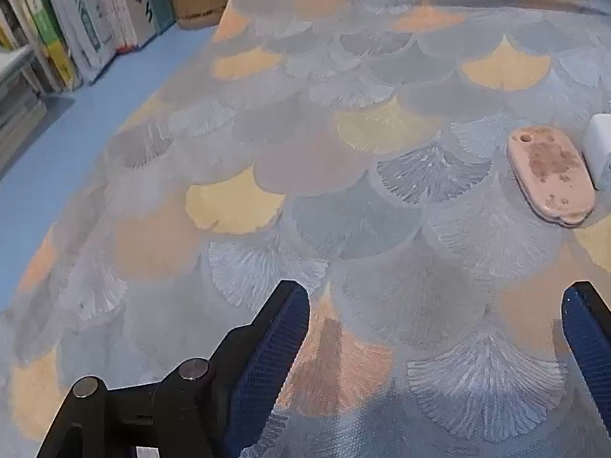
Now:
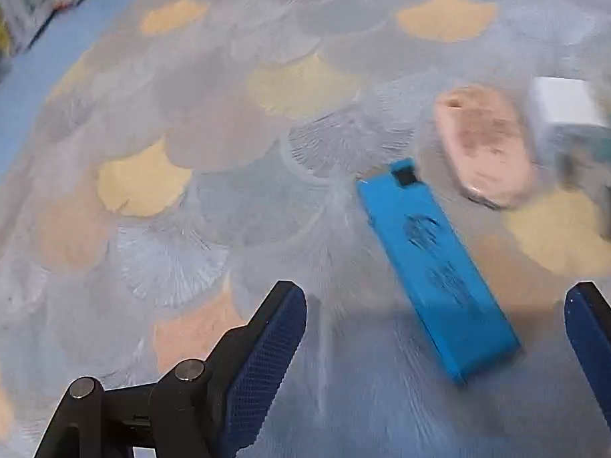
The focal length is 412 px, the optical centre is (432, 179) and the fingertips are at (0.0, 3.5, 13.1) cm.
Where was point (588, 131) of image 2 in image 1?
out of view
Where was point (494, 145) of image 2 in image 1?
[562, 172]
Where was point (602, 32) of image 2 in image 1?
out of view
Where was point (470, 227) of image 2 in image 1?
[547, 243]
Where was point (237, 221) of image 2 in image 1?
[334, 239]
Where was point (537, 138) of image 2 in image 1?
[598, 168]
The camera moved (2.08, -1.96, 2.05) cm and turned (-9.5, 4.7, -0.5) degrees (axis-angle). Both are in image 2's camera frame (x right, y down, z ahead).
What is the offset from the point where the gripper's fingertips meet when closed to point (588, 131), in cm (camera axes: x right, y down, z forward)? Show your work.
Same point in image 1: out of view, so can't triangulate
Depth by eye: about 15.9 cm
Right of the camera: about 6.4 cm
Down from the camera: about -2.0 cm
From the fingertips = (right, down, depth) - fingertips = (6.4, -2.0, 15.9) - (0.0, 3.5, 13.1) = (6.4, -5.5, 2.8) cm
Would closing now pinch that exact spot? no
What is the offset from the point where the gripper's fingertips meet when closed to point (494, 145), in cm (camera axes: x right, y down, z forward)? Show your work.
Same point in image 1: (562, 172)
Lens distortion: small
With the camera's turn undone = (562, 172) rotated by (9.5, -4.7, 0.5) degrees = (528, 105)
Disparity in y = 105 - 145 = -40 px
Pixels from centre = 105 - 179 = -74 px
Depth = (focal length * move down - pixels from centre * move ahead) / disparity = (412 * (-1.96) - (-74) * 2.05) / (-40) = (-807.52 - (-151.7)) / (-40) = -655.82 / (-40) = 16.4 cm
Right of the camera = (x - centre x) * depth / focal length = (494 - 432) * 16.4 / 412 = 2.5 cm
Down from the camera = (y - centre y) * depth / focal length = (145 - 179) * 16.4 / 412 = -1.4 cm
From the fingertips = (right, down, depth) - fingertips = (2.5, -1.4, 16.4) - (0.0, 3.5, 13.1) = (2.5, -4.9, 3.3) cm
Would closing now pinch that exact spot? no
